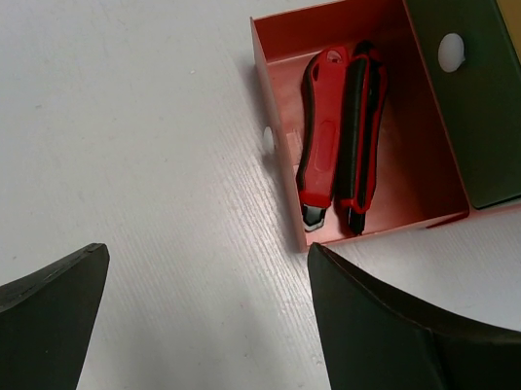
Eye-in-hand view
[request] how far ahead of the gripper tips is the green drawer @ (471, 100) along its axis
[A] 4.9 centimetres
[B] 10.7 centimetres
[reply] [B] 10.7 centimetres
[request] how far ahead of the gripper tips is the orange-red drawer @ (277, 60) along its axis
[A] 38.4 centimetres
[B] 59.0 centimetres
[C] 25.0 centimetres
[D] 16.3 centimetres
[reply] [C] 25.0 centimetres
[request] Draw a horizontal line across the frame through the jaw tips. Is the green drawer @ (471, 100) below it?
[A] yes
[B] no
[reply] [B] no
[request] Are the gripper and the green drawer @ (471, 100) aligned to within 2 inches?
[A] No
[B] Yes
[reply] [A] No
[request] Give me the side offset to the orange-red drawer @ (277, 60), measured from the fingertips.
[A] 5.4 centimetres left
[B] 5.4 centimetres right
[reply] [B] 5.4 centimetres right
